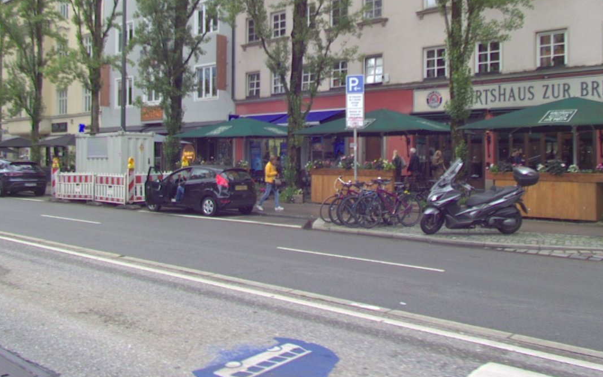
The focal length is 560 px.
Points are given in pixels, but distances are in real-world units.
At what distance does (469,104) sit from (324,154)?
2105cm

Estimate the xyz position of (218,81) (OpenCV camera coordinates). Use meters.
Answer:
(-5.46, -6.78, 36.31)

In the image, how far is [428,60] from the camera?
79.5 feet

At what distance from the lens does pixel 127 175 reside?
18.0 metres

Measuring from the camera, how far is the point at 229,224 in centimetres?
1463

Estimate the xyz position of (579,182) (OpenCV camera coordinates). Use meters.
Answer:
(6.68, -0.15, 13.78)

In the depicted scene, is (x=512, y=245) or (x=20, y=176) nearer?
(x=512, y=245)

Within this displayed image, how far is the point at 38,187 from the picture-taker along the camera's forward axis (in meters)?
24.3

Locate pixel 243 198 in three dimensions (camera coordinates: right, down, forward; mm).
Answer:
(-1684, 269, 16102)

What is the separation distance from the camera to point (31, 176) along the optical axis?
24.2m

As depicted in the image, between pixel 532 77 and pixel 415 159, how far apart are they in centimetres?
537

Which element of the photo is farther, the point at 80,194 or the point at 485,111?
the point at 485,111

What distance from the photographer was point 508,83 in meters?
21.6

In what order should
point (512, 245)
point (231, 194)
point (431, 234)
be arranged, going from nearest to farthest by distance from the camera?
point (512, 245)
point (431, 234)
point (231, 194)

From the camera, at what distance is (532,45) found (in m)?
20.9

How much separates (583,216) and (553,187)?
917mm

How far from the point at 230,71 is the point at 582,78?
18.3m

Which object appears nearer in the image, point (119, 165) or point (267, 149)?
point (119, 165)

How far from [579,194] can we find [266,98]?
18.7m

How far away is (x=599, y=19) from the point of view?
19.5m

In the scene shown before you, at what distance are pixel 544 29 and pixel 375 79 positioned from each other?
24.7ft

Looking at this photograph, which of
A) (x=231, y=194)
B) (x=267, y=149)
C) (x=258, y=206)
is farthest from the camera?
(x=267, y=149)

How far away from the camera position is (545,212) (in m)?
14.3
